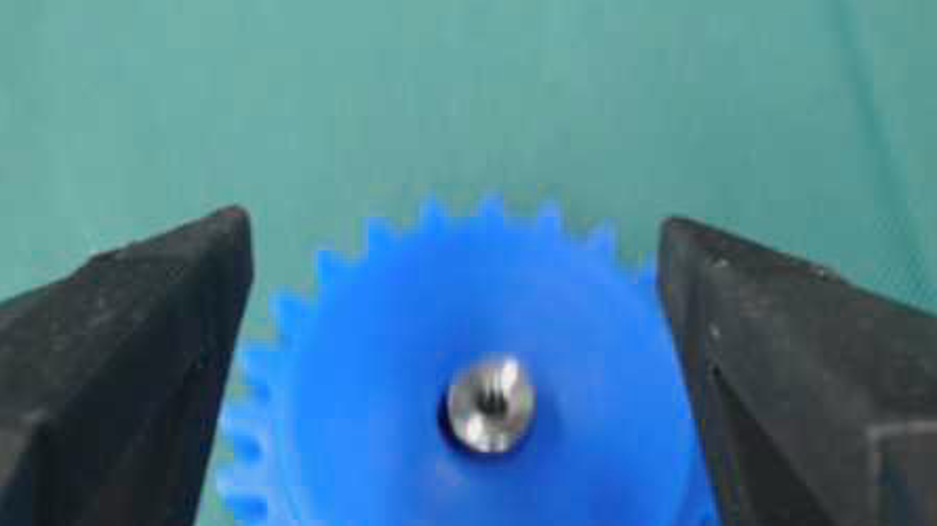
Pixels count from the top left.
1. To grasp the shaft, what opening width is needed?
0.5 inches
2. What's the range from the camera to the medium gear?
7.3 inches
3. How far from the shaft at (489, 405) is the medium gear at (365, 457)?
0.7 inches
